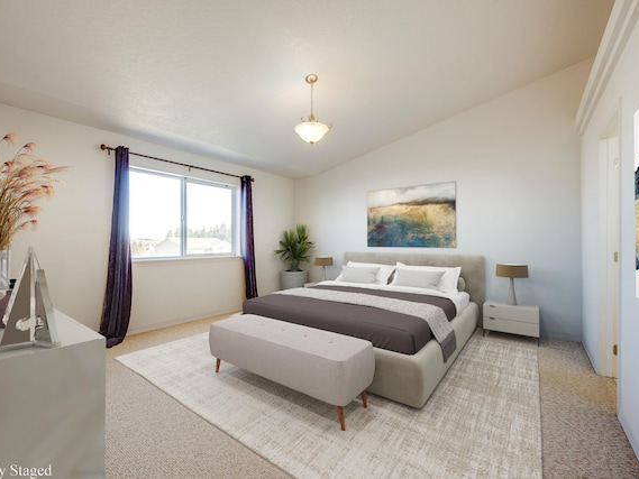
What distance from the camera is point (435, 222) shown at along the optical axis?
466 cm

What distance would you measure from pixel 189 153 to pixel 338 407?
13.6 feet

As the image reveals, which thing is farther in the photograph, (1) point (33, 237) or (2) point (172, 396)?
(1) point (33, 237)

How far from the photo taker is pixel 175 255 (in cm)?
450

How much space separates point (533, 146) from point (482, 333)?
2549mm

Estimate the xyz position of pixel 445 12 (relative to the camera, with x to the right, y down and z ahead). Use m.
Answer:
(1.09, -1.97, 2.62)

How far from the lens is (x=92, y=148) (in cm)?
352

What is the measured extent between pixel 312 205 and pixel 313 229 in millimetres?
491

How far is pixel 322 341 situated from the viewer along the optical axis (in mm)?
2306

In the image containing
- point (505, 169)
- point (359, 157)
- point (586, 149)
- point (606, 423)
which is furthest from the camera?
point (359, 157)

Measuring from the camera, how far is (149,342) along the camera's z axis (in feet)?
11.8

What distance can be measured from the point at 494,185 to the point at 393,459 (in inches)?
149

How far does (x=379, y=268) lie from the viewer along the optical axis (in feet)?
15.4

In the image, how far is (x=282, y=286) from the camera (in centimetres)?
598

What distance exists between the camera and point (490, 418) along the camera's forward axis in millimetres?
2134

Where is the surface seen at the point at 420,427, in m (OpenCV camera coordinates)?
(0.68, 1.28, 2.03)

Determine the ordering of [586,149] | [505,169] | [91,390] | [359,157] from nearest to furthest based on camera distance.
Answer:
[91,390]
[586,149]
[505,169]
[359,157]

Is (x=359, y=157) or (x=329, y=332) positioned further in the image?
(x=359, y=157)

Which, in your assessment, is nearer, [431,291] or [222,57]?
[222,57]

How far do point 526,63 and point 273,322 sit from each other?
13.3ft

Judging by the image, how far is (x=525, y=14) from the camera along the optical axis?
9.05ft

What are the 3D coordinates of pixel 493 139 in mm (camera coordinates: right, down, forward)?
(2429, -1399, 4247)

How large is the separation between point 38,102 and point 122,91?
34.1 inches
